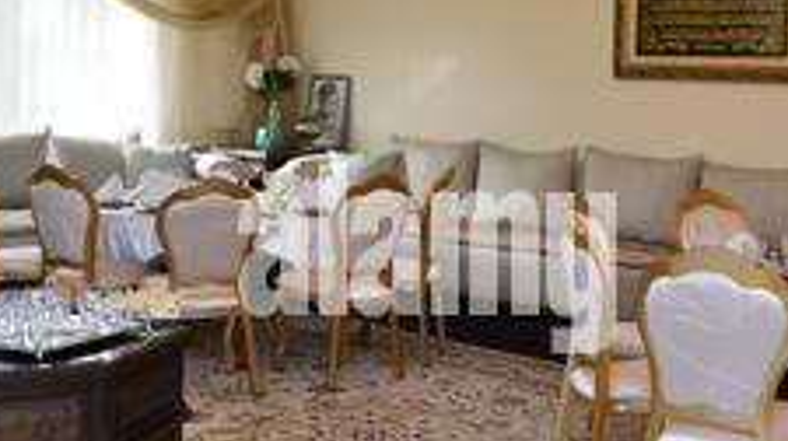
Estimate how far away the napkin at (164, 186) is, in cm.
626.2
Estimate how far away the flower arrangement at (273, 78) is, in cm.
871.1
